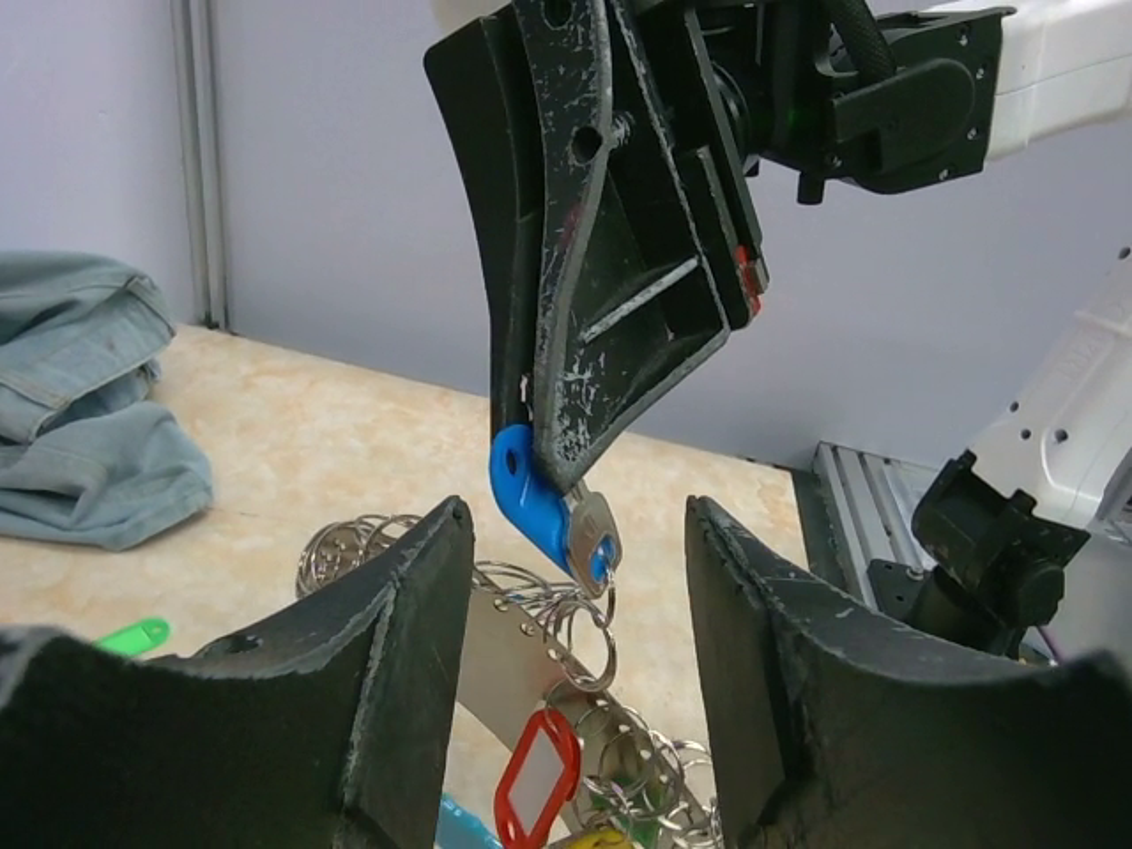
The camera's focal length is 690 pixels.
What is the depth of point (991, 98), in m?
0.254
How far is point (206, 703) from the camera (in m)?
0.046
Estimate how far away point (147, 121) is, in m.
0.677
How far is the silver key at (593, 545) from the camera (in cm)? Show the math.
Physical size ≈ 2.4 cm
Edges: (592, 492), (595, 596)
Apparent size = √((595 - 592)² + (596 - 492)²) = 104 px
Depth = focal length · physical size / apparent size = 690 · 2.4 / 104 = 15.9 cm
